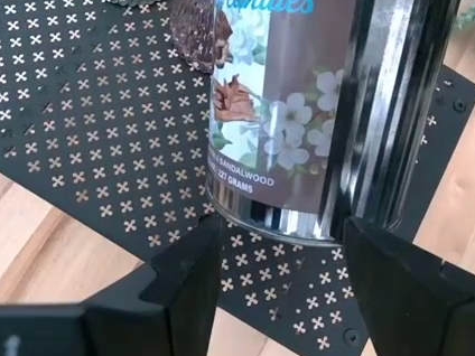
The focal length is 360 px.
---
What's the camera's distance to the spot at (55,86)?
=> 21.8 centimetres
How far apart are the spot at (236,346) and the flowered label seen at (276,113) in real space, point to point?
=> 27.7 centimetres
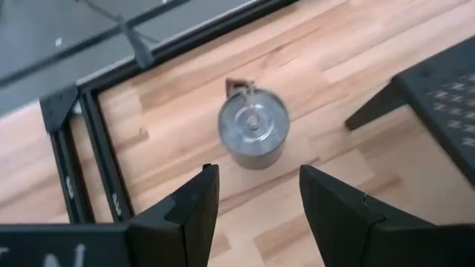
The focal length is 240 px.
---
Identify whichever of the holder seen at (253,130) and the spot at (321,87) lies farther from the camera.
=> the spot at (321,87)
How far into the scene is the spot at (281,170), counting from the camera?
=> 32.3 centimetres
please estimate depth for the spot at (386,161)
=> 31.2 centimetres
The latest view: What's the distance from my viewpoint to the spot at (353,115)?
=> 30.3 centimetres
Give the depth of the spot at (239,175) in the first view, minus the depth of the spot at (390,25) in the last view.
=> -23.7 centimetres
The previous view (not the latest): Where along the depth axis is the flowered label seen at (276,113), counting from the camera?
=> 11.6 centimetres
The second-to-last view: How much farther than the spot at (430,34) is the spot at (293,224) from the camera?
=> 2.5 centimetres
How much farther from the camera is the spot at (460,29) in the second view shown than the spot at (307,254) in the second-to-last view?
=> 13.9 centimetres
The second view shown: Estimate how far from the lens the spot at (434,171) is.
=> 30.3 centimetres
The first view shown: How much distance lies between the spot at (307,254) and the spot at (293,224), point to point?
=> 9.3 centimetres
